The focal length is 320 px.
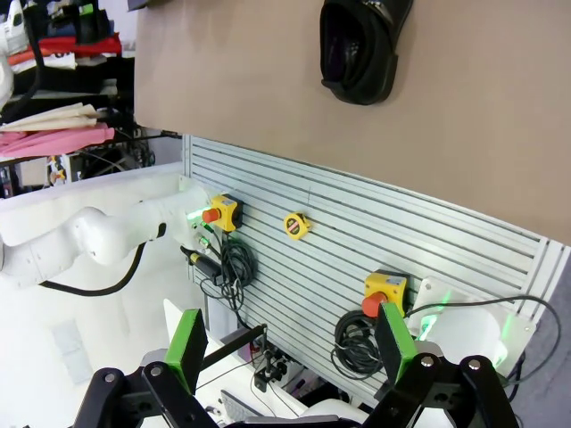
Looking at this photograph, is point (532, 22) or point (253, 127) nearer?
point (532, 22)

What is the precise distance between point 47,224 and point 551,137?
2.073m

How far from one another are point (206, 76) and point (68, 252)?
53.4 cm

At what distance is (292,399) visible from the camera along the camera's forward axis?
81.8 cm

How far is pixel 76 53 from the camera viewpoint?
4.138 feet

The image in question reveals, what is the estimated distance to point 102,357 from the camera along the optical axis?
6.523ft

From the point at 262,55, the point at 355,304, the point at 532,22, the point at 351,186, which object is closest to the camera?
the point at 532,22

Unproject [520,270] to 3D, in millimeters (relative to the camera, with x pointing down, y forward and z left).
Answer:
(83, 439, -391)

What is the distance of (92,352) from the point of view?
1.923 metres

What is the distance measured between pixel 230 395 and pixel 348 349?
0.576 m

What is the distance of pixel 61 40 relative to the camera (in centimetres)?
116.1

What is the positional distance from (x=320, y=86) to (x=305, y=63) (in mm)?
49

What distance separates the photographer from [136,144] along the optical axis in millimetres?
3271

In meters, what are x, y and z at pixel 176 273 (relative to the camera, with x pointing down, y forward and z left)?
(0.391, 2.301, 0.823)

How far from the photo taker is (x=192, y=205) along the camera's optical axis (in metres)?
0.921

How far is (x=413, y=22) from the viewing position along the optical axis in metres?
0.342

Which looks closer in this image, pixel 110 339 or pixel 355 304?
pixel 355 304

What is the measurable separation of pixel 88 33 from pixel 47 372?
222.4 centimetres

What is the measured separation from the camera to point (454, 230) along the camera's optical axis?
0.511m

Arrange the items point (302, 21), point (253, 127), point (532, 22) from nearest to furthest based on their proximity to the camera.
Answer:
1. point (532, 22)
2. point (302, 21)
3. point (253, 127)

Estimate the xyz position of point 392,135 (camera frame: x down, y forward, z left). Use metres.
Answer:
(-0.115, 0.413, -0.142)

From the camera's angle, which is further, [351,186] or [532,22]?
[351,186]

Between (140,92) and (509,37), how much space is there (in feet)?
3.036
